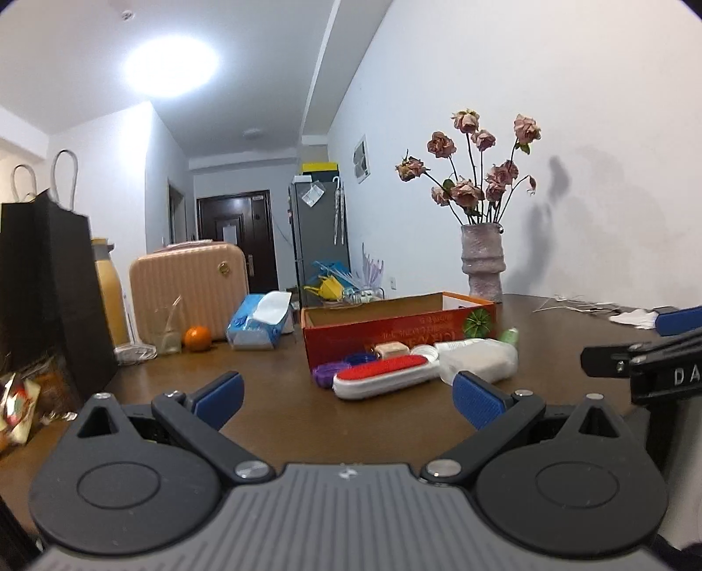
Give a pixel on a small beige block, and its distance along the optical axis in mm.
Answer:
(391,350), 461 mm

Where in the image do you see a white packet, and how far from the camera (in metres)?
(481,360), 0.363 metres

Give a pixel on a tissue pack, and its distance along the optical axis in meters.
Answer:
(259, 323), 0.631 meters

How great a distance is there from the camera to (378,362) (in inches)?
16.65

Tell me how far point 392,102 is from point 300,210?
1725 millimetres

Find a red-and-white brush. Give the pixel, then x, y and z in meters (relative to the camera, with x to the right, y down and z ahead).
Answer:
(382, 377), at (0.038, 0.099, 0.381)

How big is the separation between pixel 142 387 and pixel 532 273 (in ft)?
3.638

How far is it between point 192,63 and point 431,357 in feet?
9.727

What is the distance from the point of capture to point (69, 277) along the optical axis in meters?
0.373

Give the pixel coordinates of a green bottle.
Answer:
[509, 336]

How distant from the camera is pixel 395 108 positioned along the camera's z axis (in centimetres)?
180.9

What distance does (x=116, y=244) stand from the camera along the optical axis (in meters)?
2.432

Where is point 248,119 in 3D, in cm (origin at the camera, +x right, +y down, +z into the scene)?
(-122.5, -208.6, 341.1)

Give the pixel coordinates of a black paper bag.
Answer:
(48, 286)

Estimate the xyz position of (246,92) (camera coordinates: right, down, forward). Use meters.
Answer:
(-1.046, -2.038, 2.749)

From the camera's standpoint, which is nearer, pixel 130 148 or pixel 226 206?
pixel 130 148

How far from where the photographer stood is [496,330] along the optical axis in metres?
0.612

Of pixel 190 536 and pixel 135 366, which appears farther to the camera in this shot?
pixel 135 366

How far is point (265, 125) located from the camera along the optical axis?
3.639 metres

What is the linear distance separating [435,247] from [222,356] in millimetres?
1293

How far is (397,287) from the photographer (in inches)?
89.42

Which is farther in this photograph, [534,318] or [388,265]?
[388,265]

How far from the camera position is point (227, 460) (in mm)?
61
